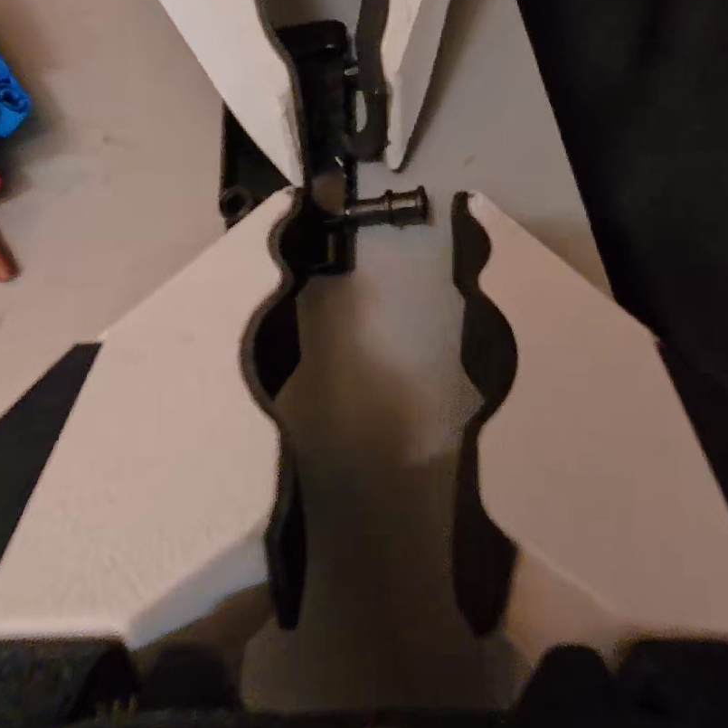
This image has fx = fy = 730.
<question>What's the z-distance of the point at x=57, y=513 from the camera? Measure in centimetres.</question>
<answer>I'd say 7.6 cm.</answer>
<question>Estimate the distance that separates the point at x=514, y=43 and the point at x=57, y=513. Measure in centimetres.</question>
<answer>Approximately 14.2 cm.</answer>
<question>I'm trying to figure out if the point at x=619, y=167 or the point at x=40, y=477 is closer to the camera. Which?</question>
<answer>The point at x=40, y=477 is closer to the camera.</answer>
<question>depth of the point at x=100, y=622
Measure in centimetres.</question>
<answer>About 6.7 cm.</answer>
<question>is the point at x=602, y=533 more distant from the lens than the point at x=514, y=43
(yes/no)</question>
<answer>no</answer>
